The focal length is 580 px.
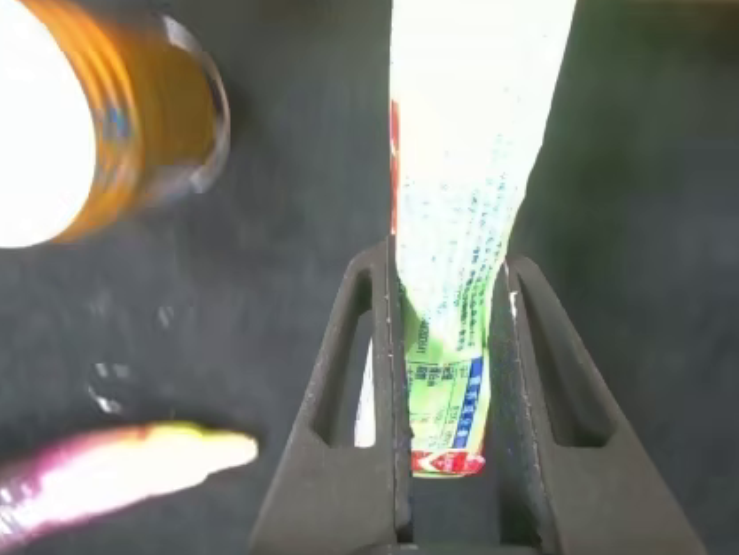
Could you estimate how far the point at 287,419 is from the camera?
263 millimetres

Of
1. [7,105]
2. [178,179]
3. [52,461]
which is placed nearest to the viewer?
[7,105]

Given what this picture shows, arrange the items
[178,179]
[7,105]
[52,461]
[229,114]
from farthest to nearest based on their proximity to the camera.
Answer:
[52,461]
[229,114]
[178,179]
[7,105]

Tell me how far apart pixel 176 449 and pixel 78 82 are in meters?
0.166

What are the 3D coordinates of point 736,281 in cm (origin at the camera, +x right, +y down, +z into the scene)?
(14.5, 0.1, 22.0)

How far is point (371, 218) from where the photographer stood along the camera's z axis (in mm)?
231

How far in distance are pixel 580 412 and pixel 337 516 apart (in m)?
0.044

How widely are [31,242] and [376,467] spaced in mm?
121

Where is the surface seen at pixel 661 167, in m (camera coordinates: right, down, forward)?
(0.110, -0.041, 0.211)

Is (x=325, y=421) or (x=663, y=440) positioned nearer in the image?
(x=325, y=421)

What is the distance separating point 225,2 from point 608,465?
203mm

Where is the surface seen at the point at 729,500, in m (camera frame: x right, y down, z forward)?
(0.164, 0.101, 0.249)

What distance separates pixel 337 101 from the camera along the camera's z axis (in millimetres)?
219

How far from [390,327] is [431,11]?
2.18 inches

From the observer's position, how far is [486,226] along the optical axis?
0.366 ft

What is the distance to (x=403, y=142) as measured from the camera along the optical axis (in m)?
0.105

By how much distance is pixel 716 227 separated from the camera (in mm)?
215

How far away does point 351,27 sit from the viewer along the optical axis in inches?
8.29

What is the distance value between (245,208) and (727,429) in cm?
22.6

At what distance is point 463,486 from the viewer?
263mm

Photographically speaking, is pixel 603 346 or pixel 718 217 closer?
pixel 718 217

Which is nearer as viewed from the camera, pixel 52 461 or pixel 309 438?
pixel 309 438

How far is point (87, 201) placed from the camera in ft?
0.495
